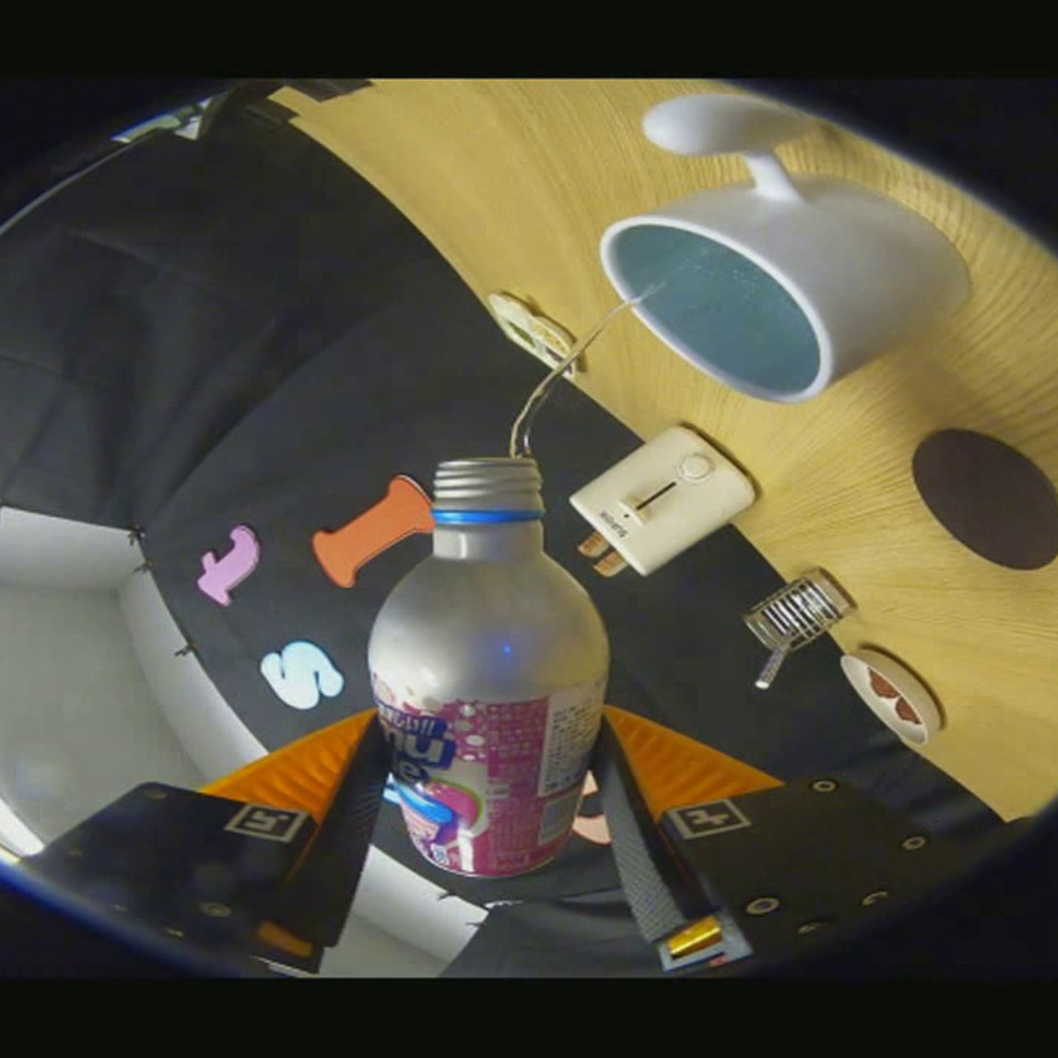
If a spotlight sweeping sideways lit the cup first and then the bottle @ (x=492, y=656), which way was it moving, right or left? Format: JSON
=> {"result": "left"}
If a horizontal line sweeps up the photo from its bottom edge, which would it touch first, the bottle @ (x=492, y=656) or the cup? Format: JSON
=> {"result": "the bottle"}
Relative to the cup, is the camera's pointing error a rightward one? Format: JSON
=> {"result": "no"}
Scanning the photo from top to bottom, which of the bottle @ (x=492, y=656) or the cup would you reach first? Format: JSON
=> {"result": "the cup"}
